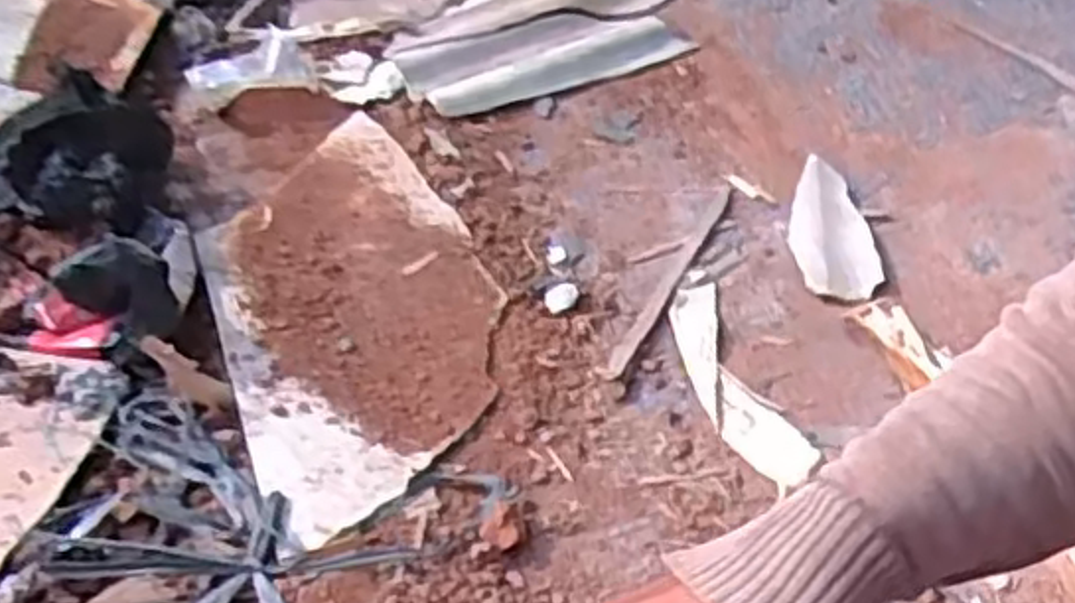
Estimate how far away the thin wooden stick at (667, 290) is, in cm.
82.2
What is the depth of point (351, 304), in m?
0.786
